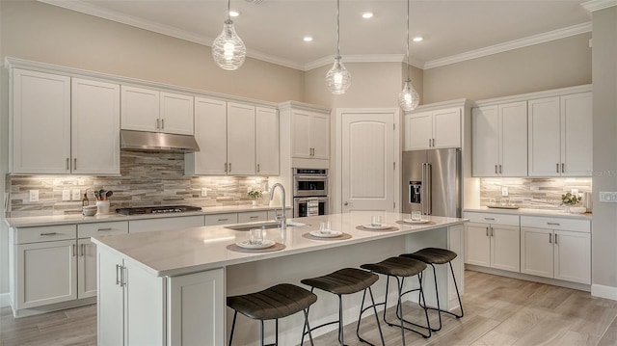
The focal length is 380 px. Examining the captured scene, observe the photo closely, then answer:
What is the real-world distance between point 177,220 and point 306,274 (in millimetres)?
2054

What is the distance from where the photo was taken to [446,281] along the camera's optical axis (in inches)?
143

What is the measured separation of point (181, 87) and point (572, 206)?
491 centimetres

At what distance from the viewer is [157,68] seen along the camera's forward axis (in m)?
4.77

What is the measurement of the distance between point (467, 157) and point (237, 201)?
3258mm

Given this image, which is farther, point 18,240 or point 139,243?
point 18,240

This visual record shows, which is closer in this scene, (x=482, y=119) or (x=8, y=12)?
(x=8, y=12)

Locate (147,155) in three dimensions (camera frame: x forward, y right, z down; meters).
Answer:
(4.61, -1.94, -0.21)

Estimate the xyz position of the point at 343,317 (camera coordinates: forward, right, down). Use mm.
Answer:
(3230, 297, 1219)

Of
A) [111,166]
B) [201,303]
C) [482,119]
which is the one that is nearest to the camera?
[201,303]

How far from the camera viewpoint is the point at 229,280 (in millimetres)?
2430

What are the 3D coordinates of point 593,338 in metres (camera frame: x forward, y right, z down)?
(3.02, 2.25, 1.31)

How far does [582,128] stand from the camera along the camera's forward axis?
4.49 m

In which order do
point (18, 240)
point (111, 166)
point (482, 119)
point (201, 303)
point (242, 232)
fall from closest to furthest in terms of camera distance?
point (201, 303), point (242, 232), point (18, 240), point (111, 166), point (482, 119)

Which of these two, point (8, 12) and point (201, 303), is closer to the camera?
point (201, 303)

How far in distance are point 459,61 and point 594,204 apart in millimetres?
2860

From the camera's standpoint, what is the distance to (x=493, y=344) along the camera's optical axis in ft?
9.58

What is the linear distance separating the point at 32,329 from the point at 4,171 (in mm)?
1531

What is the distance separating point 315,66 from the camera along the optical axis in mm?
6230

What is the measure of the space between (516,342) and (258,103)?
4.03 metres

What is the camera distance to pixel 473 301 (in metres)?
3.94

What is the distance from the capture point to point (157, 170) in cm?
470

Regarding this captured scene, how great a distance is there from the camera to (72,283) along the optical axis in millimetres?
3629
